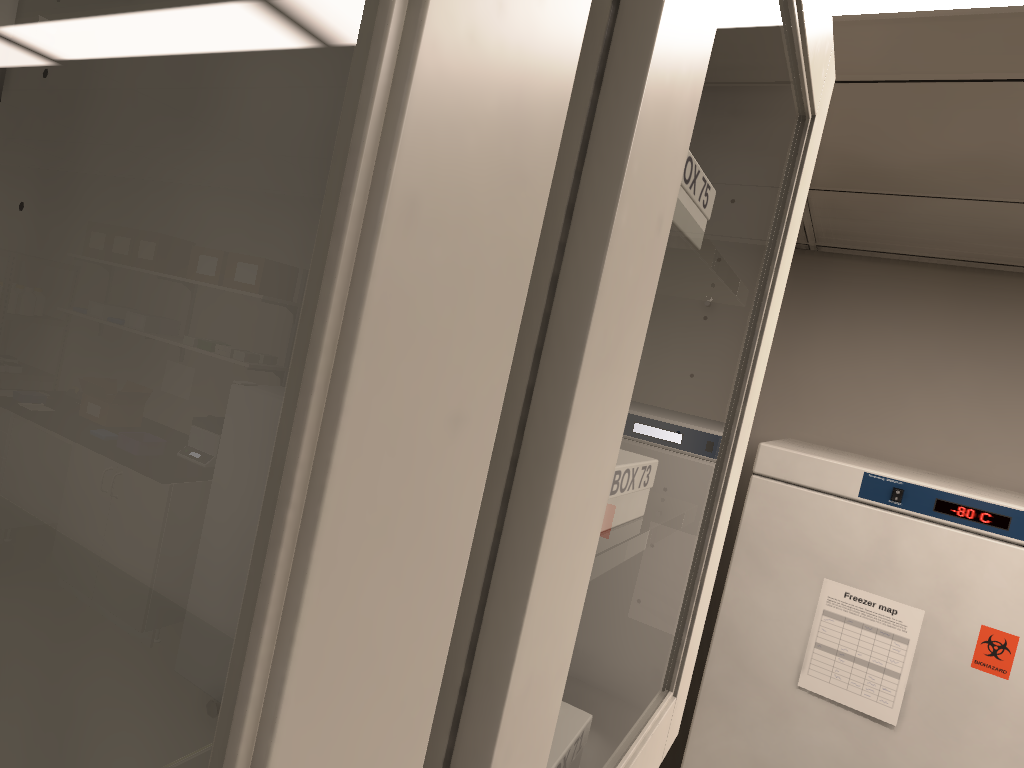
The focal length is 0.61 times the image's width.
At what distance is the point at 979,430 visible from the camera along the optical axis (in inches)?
85.66

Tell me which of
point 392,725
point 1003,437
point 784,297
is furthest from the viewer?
point 784,297

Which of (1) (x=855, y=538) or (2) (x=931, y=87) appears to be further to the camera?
(1) (x=855, y=538)

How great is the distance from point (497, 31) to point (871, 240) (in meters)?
2.376

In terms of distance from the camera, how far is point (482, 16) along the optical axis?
0.147 metres

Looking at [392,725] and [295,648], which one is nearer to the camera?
[295,648]

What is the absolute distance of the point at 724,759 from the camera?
167.4 centimetres

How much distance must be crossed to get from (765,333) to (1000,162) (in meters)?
1.193

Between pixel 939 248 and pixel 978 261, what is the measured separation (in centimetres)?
17.7

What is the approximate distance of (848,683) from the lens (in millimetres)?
1548

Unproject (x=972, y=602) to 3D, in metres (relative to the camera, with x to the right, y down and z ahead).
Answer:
(1.042, 0.495, 1.448)

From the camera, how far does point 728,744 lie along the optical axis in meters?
1.672

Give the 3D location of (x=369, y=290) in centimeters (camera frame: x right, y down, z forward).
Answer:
(-3.0, -2.0, 13.4)

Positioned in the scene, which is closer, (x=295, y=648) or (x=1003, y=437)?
(x=295, y=648)

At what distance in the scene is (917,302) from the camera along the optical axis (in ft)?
7.491

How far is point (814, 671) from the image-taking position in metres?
1.584

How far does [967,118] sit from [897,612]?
108.9 centimetres

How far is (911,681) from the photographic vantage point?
1.493 metres

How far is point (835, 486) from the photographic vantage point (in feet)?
5.221

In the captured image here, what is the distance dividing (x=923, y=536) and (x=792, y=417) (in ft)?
3.239

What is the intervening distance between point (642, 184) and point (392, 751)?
0.711 feet

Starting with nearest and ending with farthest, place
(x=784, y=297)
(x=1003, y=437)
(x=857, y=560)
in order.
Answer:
(x=857, y=560), (x=1003, y=437), (x=784, y=297)

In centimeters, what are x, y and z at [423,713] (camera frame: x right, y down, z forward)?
(-2.7, 10.0, 19.3)
